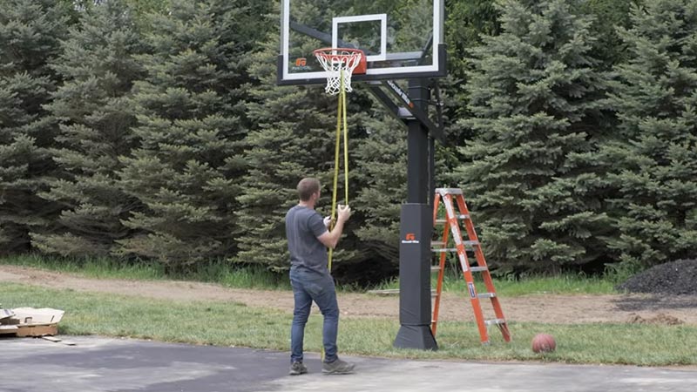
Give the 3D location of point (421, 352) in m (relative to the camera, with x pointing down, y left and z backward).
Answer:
(1.78, -0.83, -10.99)

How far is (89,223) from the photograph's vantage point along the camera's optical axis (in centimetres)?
2759

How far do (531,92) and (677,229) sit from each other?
13.9 feet

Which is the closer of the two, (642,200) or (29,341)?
(29,341)

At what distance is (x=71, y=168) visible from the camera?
2809 cm

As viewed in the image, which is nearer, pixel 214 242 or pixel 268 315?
pixel 268 315

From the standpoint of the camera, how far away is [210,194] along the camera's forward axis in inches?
1013

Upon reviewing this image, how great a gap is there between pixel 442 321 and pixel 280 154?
999 centimetres

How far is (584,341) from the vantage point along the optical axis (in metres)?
12.0

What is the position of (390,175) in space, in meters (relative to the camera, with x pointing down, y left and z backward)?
(-0.48, -0.99, -22.66)

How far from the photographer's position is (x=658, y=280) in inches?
737

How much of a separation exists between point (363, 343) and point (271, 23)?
1757 centimetres

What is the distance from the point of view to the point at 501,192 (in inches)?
842

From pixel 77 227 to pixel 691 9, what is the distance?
17516 millimetres

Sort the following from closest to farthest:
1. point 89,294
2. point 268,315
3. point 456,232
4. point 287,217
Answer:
1. point 287,217
2. point 456,232
3. point 268,315
4. point 89,294

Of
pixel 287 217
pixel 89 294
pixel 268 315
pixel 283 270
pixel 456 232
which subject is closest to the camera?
pixel 287 217

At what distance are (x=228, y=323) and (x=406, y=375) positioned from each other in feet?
17.2

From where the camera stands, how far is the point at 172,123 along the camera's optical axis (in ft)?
86.7

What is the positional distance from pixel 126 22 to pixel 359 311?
49.9 feet

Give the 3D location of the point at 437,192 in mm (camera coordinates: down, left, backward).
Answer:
(-38, -1121, -12109)

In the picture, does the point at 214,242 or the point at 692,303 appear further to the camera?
the point at 214,242

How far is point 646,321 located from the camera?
14789 mm

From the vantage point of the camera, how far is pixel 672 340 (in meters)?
12.1
